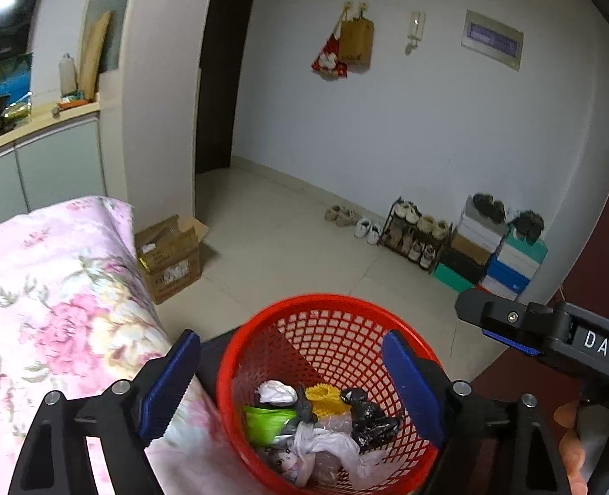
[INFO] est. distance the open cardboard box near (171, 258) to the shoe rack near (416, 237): 134.8 cm
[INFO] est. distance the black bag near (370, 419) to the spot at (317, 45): 206.7 cm
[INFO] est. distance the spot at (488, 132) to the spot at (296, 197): 145.7 cm
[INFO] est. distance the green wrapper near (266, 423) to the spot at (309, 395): 7.8 cm
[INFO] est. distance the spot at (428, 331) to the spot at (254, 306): 84.1 cm
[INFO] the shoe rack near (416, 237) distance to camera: 154.6 cm
